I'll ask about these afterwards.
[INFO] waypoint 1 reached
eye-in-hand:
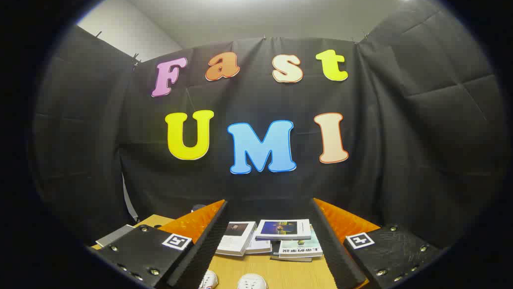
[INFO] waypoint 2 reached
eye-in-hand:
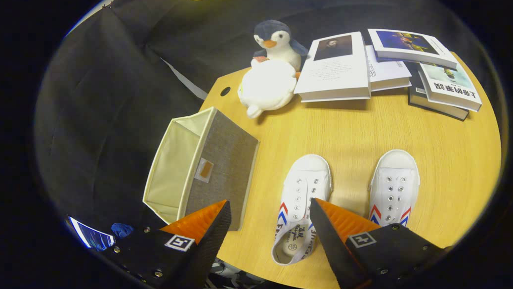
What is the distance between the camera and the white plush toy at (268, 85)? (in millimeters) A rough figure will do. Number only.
370
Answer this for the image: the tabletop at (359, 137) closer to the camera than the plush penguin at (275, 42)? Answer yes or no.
yes
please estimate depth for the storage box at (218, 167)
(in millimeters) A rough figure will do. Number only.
303
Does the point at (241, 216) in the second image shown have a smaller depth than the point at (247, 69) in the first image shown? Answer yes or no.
yes
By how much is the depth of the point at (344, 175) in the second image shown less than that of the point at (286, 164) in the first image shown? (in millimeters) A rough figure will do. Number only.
583
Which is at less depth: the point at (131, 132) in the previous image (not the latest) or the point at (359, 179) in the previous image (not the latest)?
point at (359, 179) in the previous image (not the latest)
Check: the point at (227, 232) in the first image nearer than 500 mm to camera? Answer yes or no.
no
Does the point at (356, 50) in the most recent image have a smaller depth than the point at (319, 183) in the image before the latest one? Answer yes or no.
yes
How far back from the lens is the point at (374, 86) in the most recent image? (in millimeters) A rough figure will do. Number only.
262
